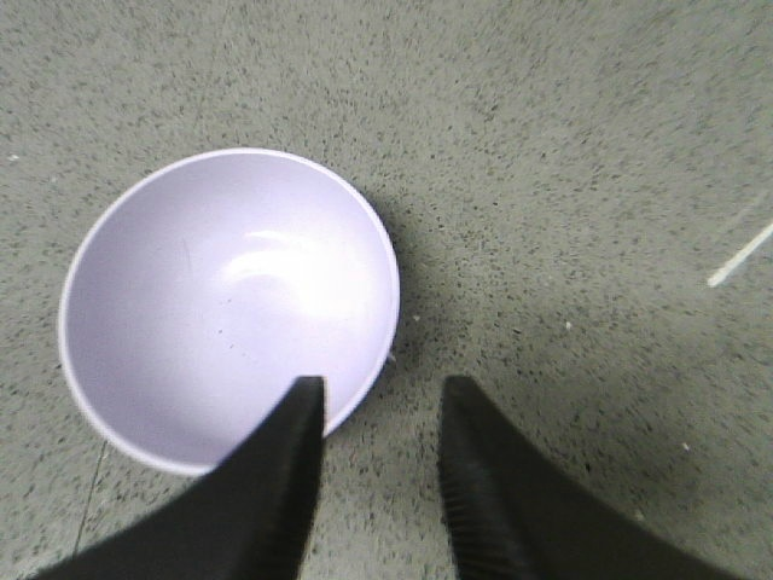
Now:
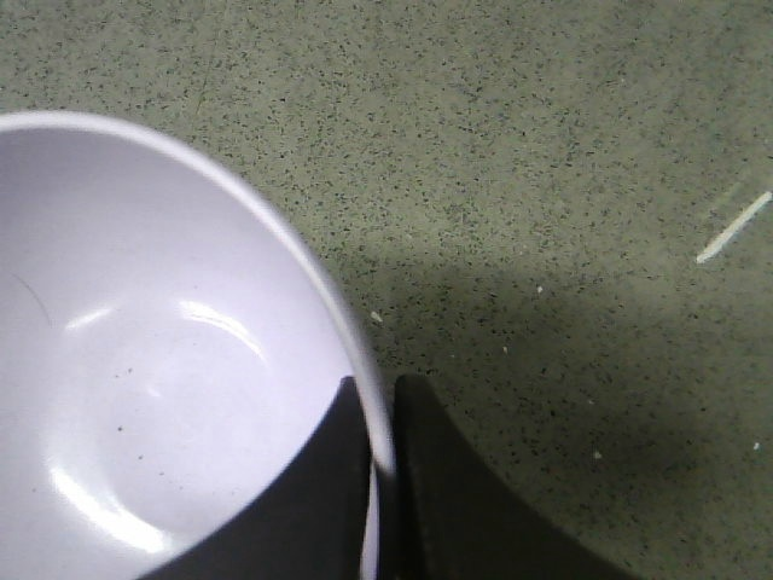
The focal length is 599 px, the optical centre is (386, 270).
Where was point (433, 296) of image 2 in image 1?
[451, 332]
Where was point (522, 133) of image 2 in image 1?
[542, 155]
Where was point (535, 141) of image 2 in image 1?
[556, 164]
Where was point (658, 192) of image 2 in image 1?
[691, 219]
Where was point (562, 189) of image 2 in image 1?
[587, 214]
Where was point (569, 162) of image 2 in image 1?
[594, 186]
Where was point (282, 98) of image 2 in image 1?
[282, 116]
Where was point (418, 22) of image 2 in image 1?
[428, 38]
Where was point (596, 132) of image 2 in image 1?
[621, 154]
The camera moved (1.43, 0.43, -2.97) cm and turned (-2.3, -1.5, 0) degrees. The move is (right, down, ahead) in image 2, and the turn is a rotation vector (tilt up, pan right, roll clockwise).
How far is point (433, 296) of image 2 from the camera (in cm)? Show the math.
Same point in image 1: (451, 332)
Lens distortion: small
With the camera's turn undone = (451, 332) rotated by (2.3, 1.5, 0) degrees = (467, 308)
Disparity in x = 467 - 433 = 34 px
Pixels from centre = 467 - 386 = 81 px
Depth = (focal length * move right - pixels from centre * move ahead) / disparity = (599 * 1.43 - 81 * (-2.97)) / 34 = (856.57 - (-240.57)) / 34 = 1097.14 / 34 = 32.3 cm
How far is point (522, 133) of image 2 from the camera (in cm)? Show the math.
Same point in image 1: (542, 155)
Lens distortion: small
With the camera's turn undone = (542, 155) rotated by (2.3, 1.5, 0) degrees = (560, 129)
Disparity in x = 560 - 522 = 38 px
Pixels from centre = 560 - 386 = 174 px
Depth = (focal length * move right - pixels from centre * move ahead) / disparity = (599 * 1.43 - 174 * (-2.97)) / 38 = (856.57 - (-516.78)) / 38 = 1373.35 / 38 = 36.1 cm
